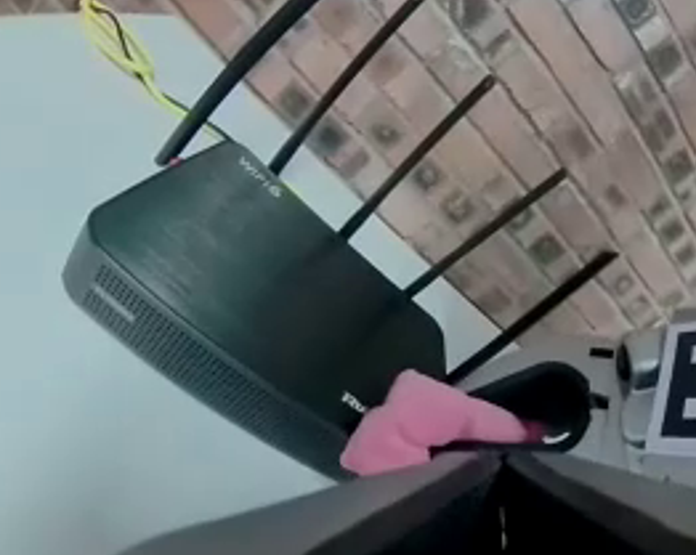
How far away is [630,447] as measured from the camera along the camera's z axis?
140 millimetres

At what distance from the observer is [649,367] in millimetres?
139

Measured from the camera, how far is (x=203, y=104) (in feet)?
0.868

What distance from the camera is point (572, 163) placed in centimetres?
48.1

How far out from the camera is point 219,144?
0.306 m

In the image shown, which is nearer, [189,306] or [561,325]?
[189,306]

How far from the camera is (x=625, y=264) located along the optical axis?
0.541 m

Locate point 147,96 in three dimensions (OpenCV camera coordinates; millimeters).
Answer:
(-187, -152, 351)

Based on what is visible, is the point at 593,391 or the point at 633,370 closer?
the point at 633,370

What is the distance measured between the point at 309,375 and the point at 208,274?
0.076 metres

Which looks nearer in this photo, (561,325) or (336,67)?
(336,67)

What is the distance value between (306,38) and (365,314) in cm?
36.7

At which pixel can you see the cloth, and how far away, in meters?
(431, 426), 0.207 meters

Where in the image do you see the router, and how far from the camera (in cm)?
[205,290], 21.8 cm

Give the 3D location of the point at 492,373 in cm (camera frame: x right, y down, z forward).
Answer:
(8.4, 6.0, 23.1)

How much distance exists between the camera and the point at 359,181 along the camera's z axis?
0.555 meters

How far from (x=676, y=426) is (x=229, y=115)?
0.476 m

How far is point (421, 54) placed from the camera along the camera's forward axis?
1.493 feet

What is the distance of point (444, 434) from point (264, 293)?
130mm
